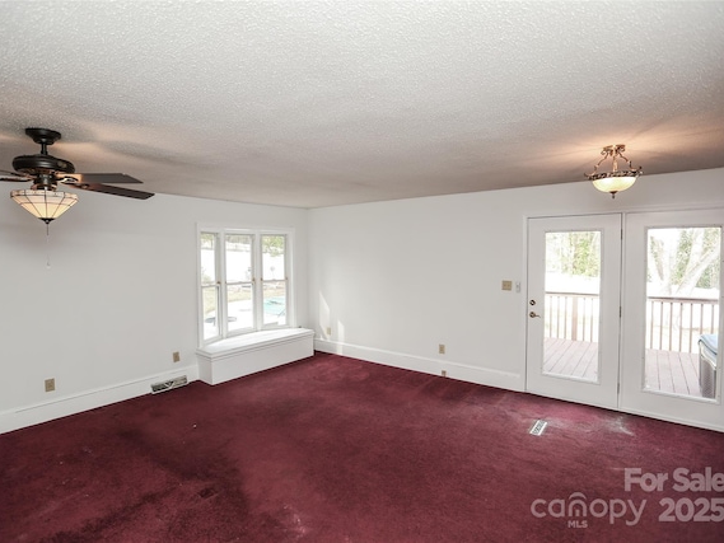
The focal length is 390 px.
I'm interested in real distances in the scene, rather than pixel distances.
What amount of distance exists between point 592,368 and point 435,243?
7.18 feet

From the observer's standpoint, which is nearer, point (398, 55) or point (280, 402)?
point (398, 55)

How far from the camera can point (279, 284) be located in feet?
20.0

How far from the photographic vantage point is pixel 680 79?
1.65m

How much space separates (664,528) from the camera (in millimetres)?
2352

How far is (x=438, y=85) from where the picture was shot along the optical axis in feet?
5.47

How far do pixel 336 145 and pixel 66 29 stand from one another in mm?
1552

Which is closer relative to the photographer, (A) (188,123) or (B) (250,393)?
(A) (188,123)

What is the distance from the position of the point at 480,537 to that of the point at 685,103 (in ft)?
8.13

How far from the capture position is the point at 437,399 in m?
4.26

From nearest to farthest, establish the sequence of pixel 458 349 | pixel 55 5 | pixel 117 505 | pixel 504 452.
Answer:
1. pixel 55 5
2. pixel 117 505
3. pixel 504 452
4. pixel 458 349

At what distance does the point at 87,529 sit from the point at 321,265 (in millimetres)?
4442

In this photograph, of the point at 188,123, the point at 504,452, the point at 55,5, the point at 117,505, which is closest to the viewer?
the point at 55,5

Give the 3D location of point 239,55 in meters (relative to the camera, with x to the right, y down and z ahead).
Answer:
(-0.44, -0.77, 1.37)

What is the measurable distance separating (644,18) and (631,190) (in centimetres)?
310

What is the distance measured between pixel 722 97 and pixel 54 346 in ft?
17.2

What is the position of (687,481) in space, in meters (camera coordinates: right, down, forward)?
(2.26, 1.46, 2.80)

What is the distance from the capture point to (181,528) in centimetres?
225

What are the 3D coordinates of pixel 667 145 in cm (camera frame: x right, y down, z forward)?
(201, -83, 265)

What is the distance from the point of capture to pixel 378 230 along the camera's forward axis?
18.3 feet

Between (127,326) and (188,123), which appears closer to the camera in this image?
(188,123)

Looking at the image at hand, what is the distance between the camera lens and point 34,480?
2698mm

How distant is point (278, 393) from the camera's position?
14.5 feet
